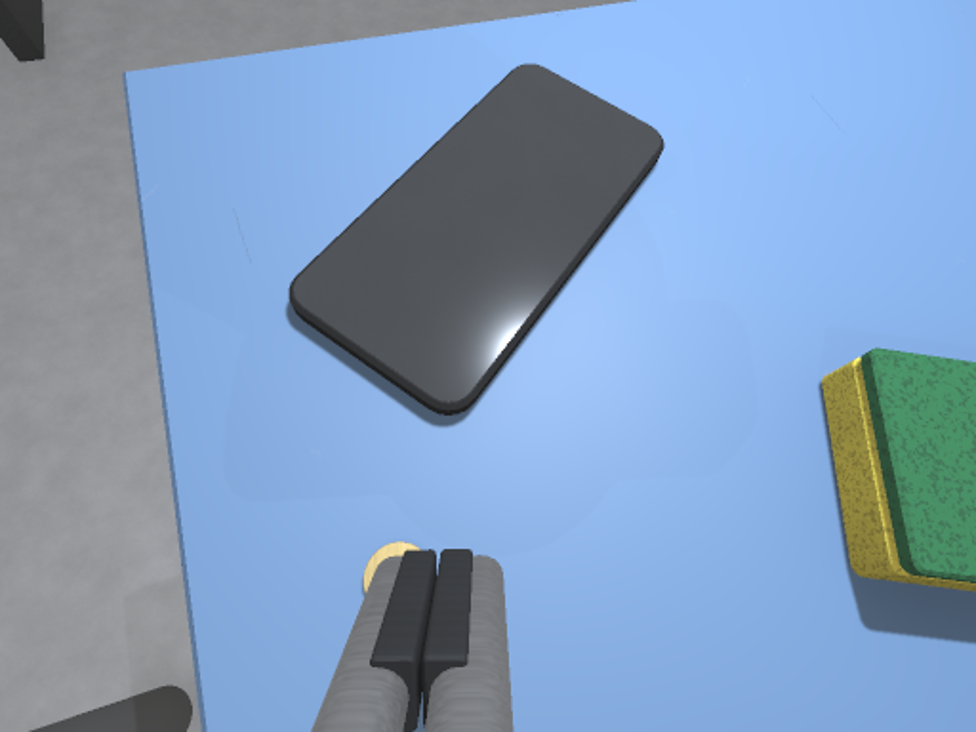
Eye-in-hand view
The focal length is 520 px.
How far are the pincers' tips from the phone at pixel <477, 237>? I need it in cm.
11.1

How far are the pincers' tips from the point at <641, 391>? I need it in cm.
9.1

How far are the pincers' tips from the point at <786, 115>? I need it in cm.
23.8

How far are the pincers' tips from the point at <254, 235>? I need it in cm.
13.3

